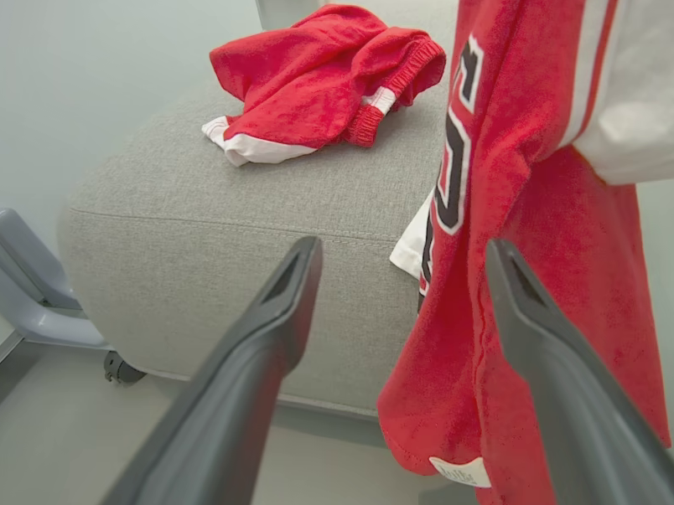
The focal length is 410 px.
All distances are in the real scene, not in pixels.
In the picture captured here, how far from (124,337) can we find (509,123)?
1.544 ft

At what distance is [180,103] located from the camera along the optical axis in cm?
50.8

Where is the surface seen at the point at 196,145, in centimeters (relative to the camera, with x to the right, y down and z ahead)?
(-13.7, -10.7, 42.2)

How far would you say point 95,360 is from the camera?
0.694 m

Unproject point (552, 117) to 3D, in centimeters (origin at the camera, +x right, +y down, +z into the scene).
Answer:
(6.4, -4.0, 11.4)

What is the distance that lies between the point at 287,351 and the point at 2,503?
26.84 inches

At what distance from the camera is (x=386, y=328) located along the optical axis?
0.334 m

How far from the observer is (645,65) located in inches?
4.04

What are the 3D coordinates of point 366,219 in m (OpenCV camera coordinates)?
(0.024, -0.027, 0.326)

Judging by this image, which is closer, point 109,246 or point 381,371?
point 381,371

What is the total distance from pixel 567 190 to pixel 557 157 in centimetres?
1.6

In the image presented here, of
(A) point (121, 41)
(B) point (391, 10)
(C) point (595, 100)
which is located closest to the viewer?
(C) point (595, 100)

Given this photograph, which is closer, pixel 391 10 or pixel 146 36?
pixel 391 10

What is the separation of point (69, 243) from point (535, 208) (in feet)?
1.447

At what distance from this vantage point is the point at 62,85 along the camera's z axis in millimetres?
701

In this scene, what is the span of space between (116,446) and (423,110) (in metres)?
0.574

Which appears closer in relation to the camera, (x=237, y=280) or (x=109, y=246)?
(x=237, y=280)

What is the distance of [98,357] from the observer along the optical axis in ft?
2.288

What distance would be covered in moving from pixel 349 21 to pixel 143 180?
0.240 metres

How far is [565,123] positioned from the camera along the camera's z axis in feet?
0.376

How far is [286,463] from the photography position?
1.729 ft

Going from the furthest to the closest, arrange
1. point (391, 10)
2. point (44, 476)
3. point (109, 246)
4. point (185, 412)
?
1. point (391, 10)
2. point (44, 476)
3. point (109, 246)
4. point (185, 412)

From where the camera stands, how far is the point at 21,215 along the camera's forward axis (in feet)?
2.171
